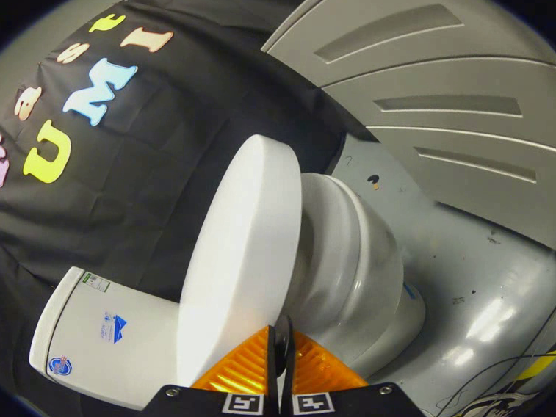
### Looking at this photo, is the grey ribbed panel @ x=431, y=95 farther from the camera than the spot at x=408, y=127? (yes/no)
No

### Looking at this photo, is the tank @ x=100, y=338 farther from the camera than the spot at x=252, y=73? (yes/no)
No

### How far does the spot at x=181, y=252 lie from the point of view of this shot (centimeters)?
About 104.4 cm

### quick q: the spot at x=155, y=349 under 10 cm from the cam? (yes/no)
No

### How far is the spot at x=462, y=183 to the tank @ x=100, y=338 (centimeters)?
About 71.5 cm

